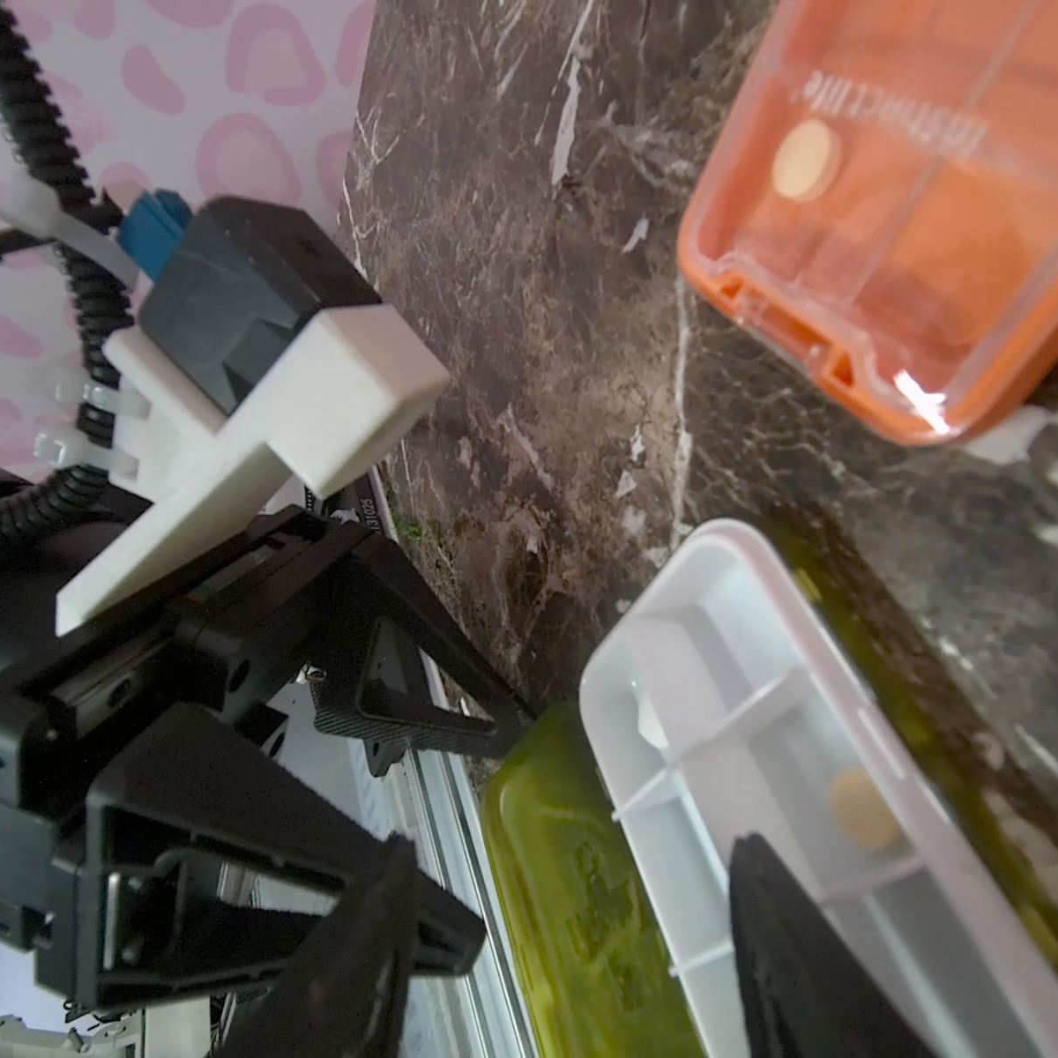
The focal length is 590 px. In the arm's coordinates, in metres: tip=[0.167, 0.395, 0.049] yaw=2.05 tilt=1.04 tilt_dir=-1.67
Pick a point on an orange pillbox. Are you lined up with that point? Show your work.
Orange pillbox: pixel (1011, 200)
Spot straight below the gripper: (685, 827)
Gap right in the picture ≈ 0.049 m
Gap up in the picture ≈ 0.092 m
Picture right, in the arm's axes = (cos(yaw), sin(yaw)) = (cos(2.05), sin(2.05)) = (-0.461, 0.887)
Picture up, in the arm's axes = (-sin(yaw), cos(yaw)) = (-0.887, -0.461)
Move = gap right · picture right + gap up · picture up = 0.049 · (-0.461, 0.887) + 0.092 · (-0.887, -0.461) = (-0.104, 0.001) m
Target = tip + move = (0.167, 0.395) + (-0.104, 0.001) = (0.063, 0.396) m
Distance to move = √((-0.104)² + 0.001²) = 0.104 m
Lined up (within 0.02 m)? 0.104 ≥ 0.02, so no
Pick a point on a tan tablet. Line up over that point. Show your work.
Tan tablet: pixel (865, 811)
Spot straight below the gripper: (685, 827)
Gap right in the picture ≈ 0.022 m
Gap up in the picture ≈ 0.006 m
Picture right, in the arm's axes = (cos(yaw), sin(yaw)) = (cos(2.05), sin(2.05)) = (-0.461, 0.887)
Picture up, in the arm's axes = (-sin(yaw), cos(yaw)) = (-0.887, -0.461)
Move = gap right · picture right + gap up · picture up = 0.022 · (-0.461, 0.887) + 0.006 · (-0.887, -0.461) = (-0.015, 0.017) m
Target = tip + move = (0.167, 0.395) + (-0.015, 0.017) = (0.152, 0.412) m
Distance to move = √((-0.015)² + 0.017²) = 0.023 m
Lined up before the move (within 0.02 m)? 0.023 ≥ 0.02, so no
